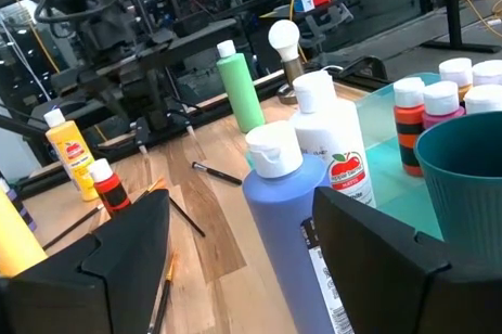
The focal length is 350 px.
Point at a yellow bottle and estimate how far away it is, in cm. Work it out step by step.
Pixel: (63, 135)
Endpoints: (51, 112), (97, 194)
Size in pixels = sqrt((97 - 51)**2 + (194 - 112)**2) = 94 px
Real size ~ 16.0 cm
Depth = focal length * real size / size in pixels = 350 * 16.0 / 94 = 59.6 cm
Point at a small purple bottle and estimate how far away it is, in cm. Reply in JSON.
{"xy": [290, 172], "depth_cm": 19.3}
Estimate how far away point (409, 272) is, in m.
0.06
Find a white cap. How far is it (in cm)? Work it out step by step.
Pixel: (270, 139)
Endpoints: (266, 124), (282, 176)
Size in pixels = sqrt((282 - 266)**2 + (176 - 124)**2) = 54 px
Real size ~ 3.1 cm
Depth = focal length * real size / size in pixels = 350 * 3.1 / 54 = 20.1 cm
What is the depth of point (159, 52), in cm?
52.8
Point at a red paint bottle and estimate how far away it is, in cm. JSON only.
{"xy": [106, 181], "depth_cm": 46.3}
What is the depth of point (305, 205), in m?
0.18
